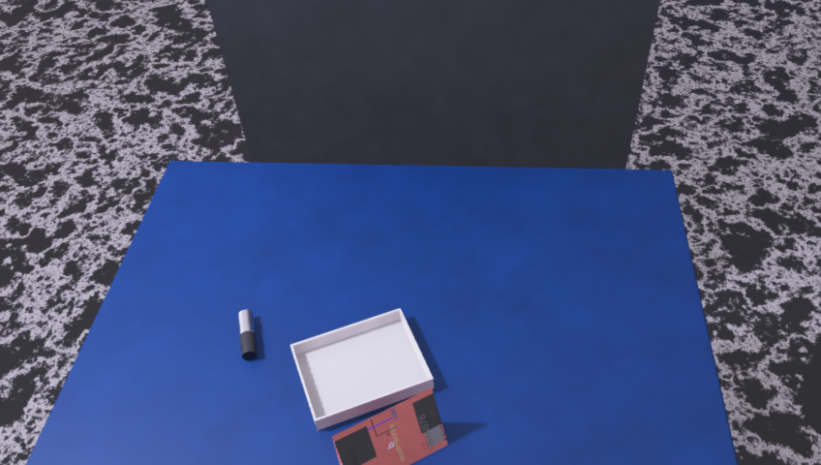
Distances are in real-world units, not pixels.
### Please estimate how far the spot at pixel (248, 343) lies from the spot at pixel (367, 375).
11.5 cm

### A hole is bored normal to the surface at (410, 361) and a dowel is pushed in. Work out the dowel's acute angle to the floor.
90°

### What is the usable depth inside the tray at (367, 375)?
1.4 cm

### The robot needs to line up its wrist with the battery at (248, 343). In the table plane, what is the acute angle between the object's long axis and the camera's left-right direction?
77°

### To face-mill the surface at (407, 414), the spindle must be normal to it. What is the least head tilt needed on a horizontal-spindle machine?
24°

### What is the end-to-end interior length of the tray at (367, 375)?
10.4 cm

